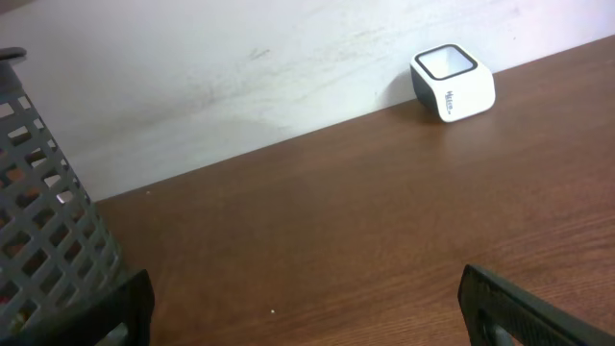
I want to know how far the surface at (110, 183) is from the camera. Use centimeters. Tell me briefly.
From where the picture was taken, the surface at (110, 183) is about 66.5cm away.
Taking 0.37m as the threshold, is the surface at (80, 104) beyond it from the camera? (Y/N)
Y.
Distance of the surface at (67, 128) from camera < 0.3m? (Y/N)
N.
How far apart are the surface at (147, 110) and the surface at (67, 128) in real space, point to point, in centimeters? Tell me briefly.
The estimated distance from the surface at (67, 128) to the surface at (147, 110) is 16.5cm.
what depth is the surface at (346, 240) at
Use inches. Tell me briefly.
The surface at (346, 240) lies at roughly 13.7in from the camera.
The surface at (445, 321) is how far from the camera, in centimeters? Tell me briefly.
The camera sees the surface at (445, 321) at a depth of 24.1cm.
